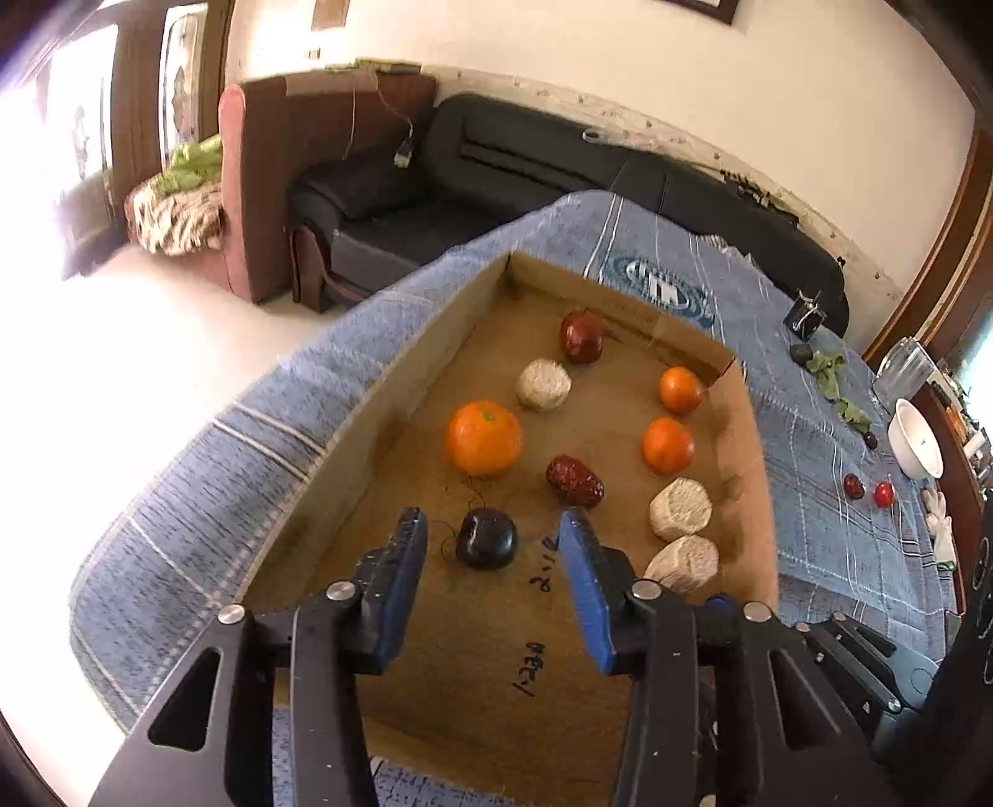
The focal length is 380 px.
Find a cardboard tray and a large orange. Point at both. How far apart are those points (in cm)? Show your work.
Cardboard tray: at (446, 712), depth ≈ 11.1 cm
Large orange: at (484, 438), depth ≈ 16.6 cm
Difference across the image ≈ 10.2 cm
Depth difference = 16.6 - 11.1 = 5.5 cm
Straight-line distance = √(difference across the image² + depth difference²) = √(10.2² + 5.5²) = 11.6 cm
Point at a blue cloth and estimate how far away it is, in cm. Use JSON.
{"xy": [205, 556], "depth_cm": 11.8}
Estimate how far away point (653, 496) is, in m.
0.197
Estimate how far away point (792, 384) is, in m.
0.347
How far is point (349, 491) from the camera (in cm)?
15.1
